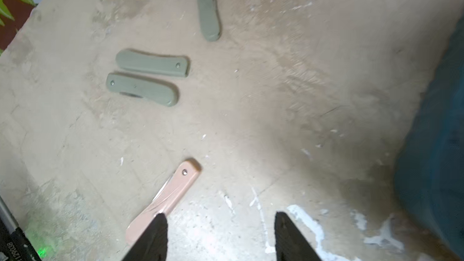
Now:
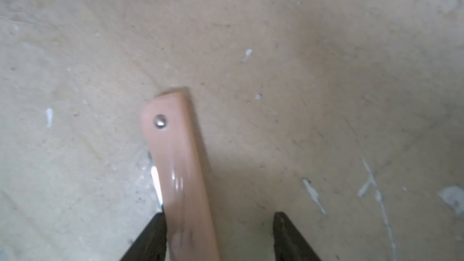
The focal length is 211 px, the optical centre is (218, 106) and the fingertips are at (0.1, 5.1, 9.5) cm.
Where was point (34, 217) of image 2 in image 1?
[110, 206]
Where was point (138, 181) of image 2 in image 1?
[154, 192]
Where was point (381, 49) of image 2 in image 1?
[261, 136]
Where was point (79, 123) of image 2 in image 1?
[133, 164]
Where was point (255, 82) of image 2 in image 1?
[206, 149]
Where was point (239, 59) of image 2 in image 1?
[200, 139]
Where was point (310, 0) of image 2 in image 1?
[230, 114]
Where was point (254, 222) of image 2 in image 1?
[202, 216]
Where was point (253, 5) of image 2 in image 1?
[207, 115]
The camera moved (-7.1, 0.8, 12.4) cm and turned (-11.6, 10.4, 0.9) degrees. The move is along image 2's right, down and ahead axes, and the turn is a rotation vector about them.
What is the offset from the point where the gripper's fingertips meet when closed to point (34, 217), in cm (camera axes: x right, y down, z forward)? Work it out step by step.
In image 1: (110, 206)
Lens distortion: small, but non-square pixels can throw off triangulation
Depth ≈ 10.6 cm
Right of the camera ≈ -9.3 cm
Down from the camera ≈ 5.2 cm
From the fingertips = (right, down, depth) − fingertips = (-9.3, 5.2, 10.6) − (0.1, 5.1, 9.5) = (-9.4, 0.1, 1.1) cm
Between the fingers? no
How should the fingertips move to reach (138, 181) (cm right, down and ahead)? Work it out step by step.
In image 1: (154, 192)
Lens distortion: small, but non-square pixels can throw off triangulation
Depth ≈ 10.3 cm
Right of the camera ≈ -3.9 cm
Down from the camera ≈ 3.4 cm
From the fingertips = (right, down, depth) − fingertips = (-3.9, 3.4, 10.3) − (0.1, 5.1, 9.5) = (-4.0, -1.7, 0.8) cm
Between the fingers? maybe
